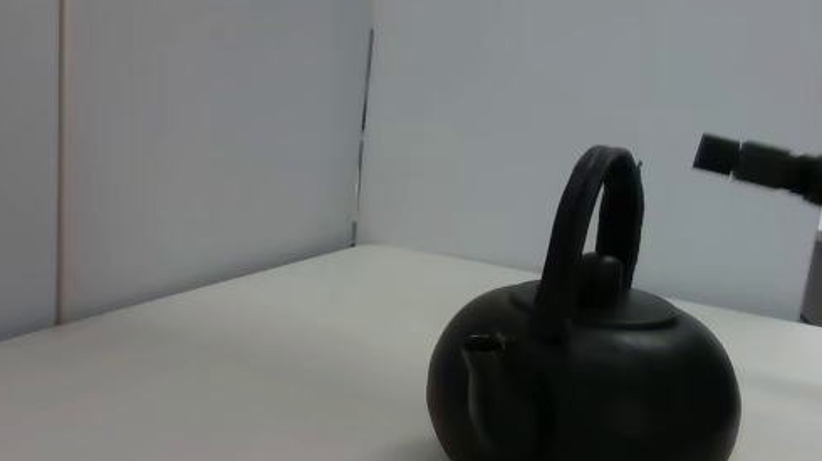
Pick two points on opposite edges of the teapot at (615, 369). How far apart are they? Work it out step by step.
Real size ≈ 11.6 cm
Endpoints: (510, 286), (726, 458)
Size in the image = √((726 - 510)² + (458 - 286)²) = 276 px
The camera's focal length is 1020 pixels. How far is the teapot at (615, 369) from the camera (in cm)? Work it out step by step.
Depth = focal length × real size / size in the image = 1020 × 11.6 / 276 = 42.9 cm
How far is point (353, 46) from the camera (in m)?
0.936
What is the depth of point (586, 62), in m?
0.882
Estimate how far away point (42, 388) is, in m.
0.554
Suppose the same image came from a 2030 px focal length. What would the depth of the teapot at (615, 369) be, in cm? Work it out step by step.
Depth = focal length × real size / size in the image = 2030 × 11.6 / 276 = 85.3 cm
